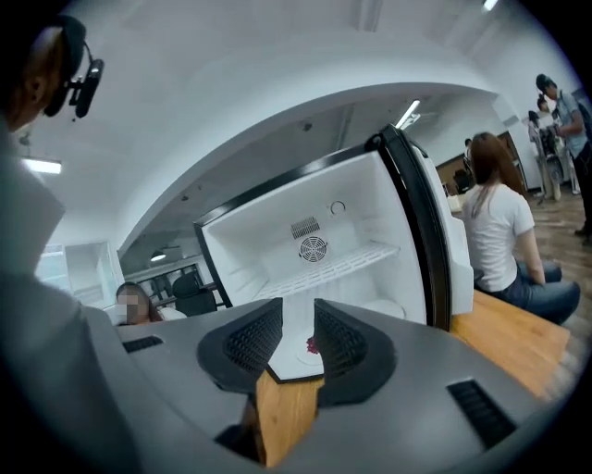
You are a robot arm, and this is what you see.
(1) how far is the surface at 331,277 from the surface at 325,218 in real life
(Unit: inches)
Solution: 8.3 inches
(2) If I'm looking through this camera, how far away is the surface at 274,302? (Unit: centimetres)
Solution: 10.1 centimetres
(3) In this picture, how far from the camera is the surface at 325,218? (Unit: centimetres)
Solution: 43.2 centimetres
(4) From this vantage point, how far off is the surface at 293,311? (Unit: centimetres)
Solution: 45.4 centimetres
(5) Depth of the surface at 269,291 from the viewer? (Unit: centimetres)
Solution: 33.4 centimetres
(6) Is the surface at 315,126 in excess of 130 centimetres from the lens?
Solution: yep
